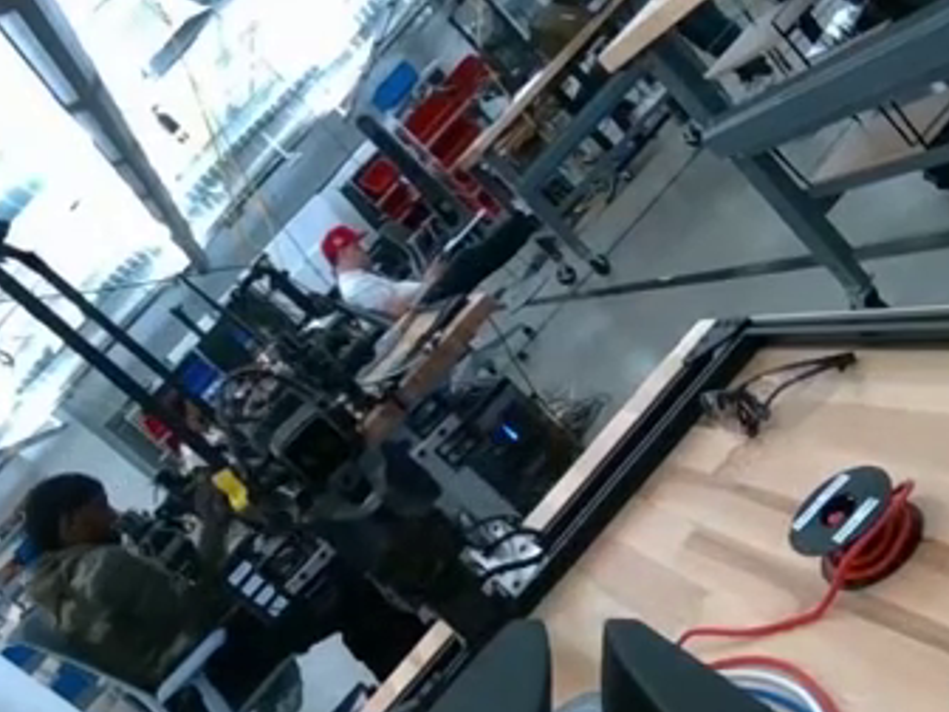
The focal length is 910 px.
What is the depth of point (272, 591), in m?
2.33
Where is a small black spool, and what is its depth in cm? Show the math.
Position in the image: (843, 512)
Endpoints: (819, 566), (893, 492)
Apparent size = √((893 − 819)² + (566 − 492)²) = 105 px
Actual size ≈ 5.9 cm
Depth = focal length × actual size ÷ apparent size = 910 × 5.9 ÷ 105 = 51.1 cm
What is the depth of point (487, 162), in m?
4.62
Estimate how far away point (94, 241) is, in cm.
451.6
